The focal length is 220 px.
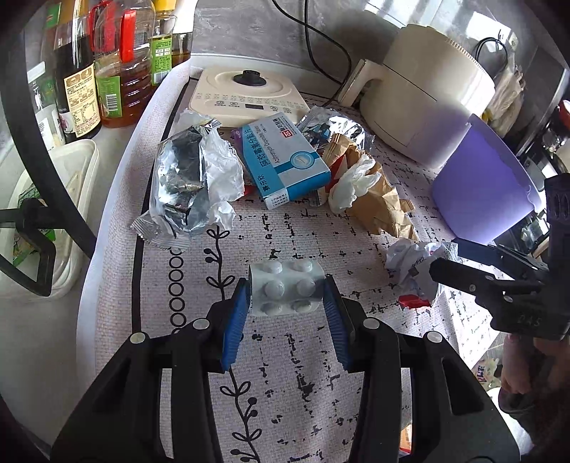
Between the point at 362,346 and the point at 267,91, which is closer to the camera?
the point at 362,346

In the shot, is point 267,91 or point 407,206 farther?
point 267,91

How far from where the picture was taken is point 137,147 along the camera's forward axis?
165 mm

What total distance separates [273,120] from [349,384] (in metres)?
0.262

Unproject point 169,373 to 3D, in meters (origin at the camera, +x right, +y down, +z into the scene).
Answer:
(-0.074, 0.093, 0.103)

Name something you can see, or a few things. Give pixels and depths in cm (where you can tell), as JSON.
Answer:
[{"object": "flat cream cooker", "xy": [246, 94], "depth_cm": 26.9}, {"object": "white tub", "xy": [81, 172]}, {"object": "cream air fryer", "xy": [428, 93], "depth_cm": 24.7}, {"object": "blue medicine box", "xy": [285, 159], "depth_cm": 19.4}, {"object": "patterned cloth", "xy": [296, 363], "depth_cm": 13.1}, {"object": "silver pill blister pack", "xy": [287, 287], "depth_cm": 11.7}]

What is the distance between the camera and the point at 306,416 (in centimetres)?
10.8

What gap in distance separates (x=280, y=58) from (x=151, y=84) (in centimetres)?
27.3

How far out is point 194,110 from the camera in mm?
216

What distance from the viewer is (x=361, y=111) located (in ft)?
1.313

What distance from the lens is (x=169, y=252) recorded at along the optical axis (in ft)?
0.491

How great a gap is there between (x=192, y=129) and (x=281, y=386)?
0.607 feet

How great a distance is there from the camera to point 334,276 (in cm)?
17.6

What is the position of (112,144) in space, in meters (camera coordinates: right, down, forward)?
(-0.209, -0.102, 0.191)

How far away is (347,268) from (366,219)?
0.049 metres

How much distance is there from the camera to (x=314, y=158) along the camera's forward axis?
19.2 cm

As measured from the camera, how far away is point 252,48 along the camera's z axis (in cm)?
32.3

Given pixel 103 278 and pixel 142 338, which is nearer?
pixel 142 338
